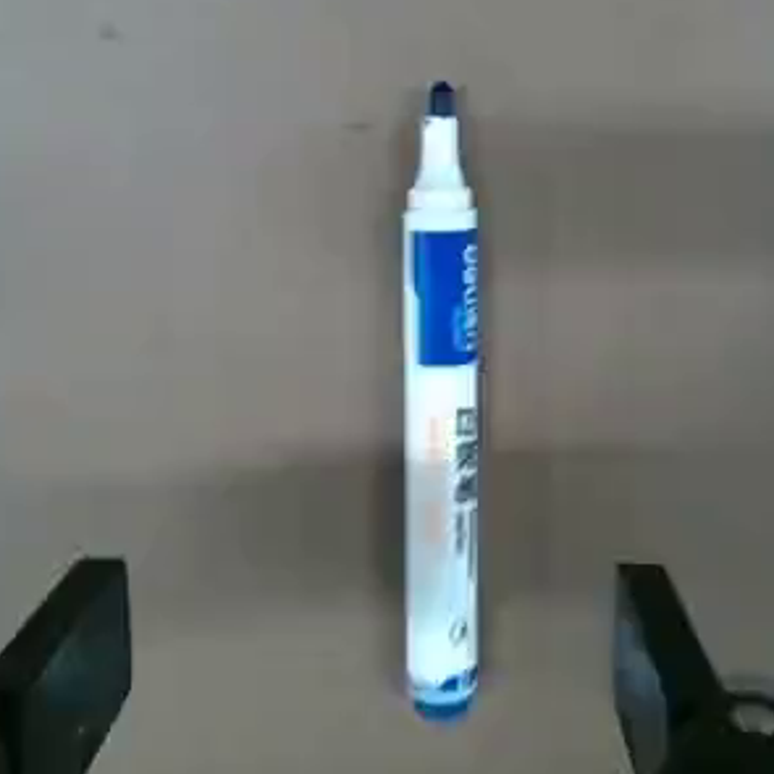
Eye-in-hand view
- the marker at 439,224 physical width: 0.6 inches
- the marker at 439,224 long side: 5.4 inches
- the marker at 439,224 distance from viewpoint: 8.1 inches
